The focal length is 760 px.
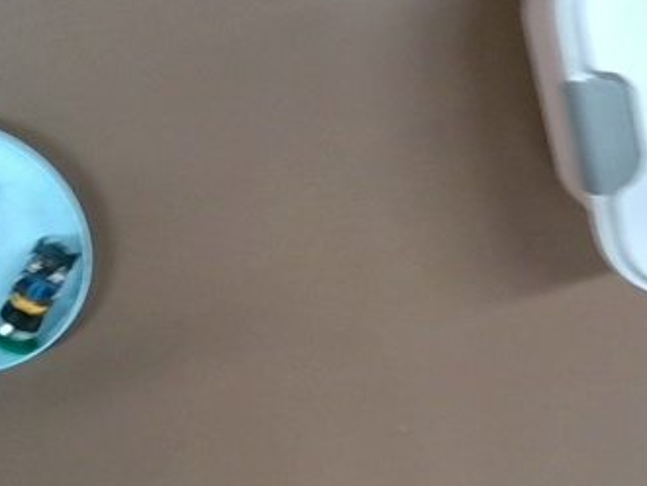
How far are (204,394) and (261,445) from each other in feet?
0.21

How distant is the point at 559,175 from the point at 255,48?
0.24 meters

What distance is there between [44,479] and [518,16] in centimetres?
50.8

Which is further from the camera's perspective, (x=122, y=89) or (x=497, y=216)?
(x=497, y=216)

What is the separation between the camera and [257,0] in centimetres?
52.1

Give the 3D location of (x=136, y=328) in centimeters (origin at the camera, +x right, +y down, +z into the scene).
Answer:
(-14.1, 6.5, 58.0)

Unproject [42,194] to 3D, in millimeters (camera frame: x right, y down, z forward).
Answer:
(-197, -33, 542)

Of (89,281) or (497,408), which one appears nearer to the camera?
(89,281)

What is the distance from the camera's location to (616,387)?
24.88 inches

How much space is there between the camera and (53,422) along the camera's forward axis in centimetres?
59.5

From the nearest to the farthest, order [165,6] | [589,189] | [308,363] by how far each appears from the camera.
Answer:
[589,189]
[165,6]
[308,363]

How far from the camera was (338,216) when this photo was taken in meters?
0.57

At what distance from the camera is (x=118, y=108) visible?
53.4 cm

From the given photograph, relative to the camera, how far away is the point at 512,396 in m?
0.62

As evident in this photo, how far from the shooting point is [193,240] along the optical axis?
1.851ft

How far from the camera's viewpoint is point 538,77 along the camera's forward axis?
1.758 feet

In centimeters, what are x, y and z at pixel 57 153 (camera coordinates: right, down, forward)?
(-18.5, -6.2, 53.9)

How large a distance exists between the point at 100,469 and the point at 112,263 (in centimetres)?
17.4

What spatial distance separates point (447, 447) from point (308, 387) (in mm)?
133

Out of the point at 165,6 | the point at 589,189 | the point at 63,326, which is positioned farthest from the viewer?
the point at 63,326

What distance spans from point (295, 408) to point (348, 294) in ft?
0.34

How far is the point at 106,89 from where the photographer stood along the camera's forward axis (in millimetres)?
529
